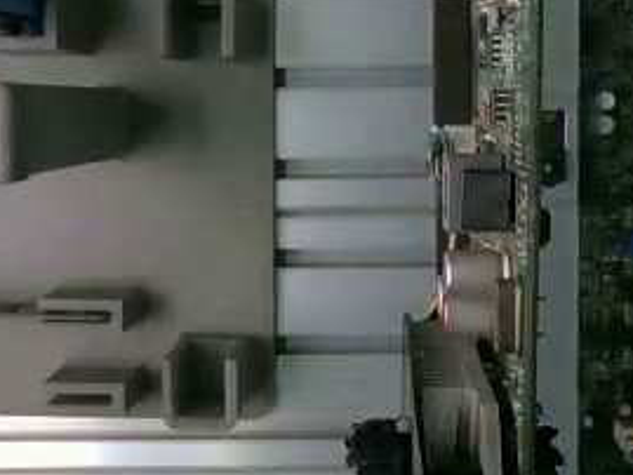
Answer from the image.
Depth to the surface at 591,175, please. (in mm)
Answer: Maybe 378mm.
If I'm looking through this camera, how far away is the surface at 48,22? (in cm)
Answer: 36.6cm, roughly.
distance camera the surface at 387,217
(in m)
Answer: It's about 0.407m away.
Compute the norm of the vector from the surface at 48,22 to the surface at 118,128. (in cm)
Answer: That's roughly 5.2cm.
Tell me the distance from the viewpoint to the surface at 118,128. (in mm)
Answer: Maybe 394mm.
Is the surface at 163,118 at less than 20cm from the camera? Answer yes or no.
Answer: no
